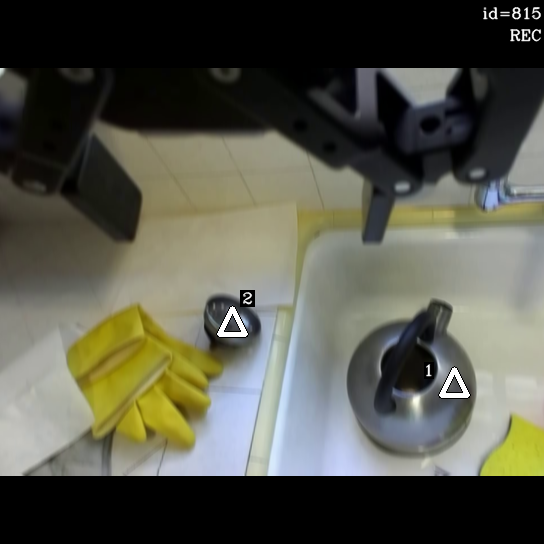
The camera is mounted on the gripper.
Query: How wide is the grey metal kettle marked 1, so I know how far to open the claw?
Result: 18.2 cm
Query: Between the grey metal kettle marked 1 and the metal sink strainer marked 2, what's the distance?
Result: 31.1 cm
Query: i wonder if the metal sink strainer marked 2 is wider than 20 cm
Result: No
